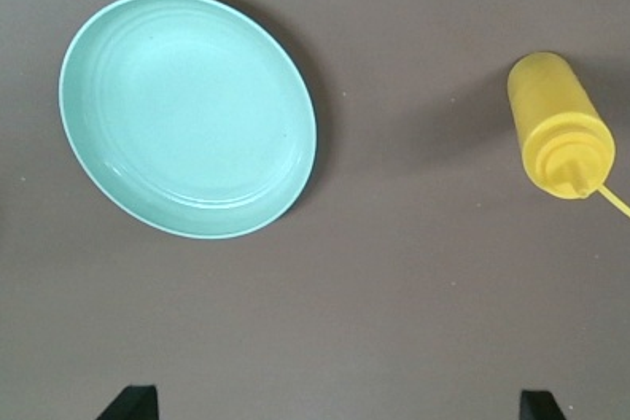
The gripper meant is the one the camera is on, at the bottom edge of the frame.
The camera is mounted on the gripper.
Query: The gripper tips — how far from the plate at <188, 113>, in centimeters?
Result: 37.5 centimeters
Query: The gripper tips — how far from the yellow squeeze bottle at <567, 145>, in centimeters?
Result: 21.0 centimeters
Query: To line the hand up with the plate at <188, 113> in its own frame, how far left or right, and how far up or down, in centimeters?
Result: left 14.3 centimeters and up 7.3 centimeters
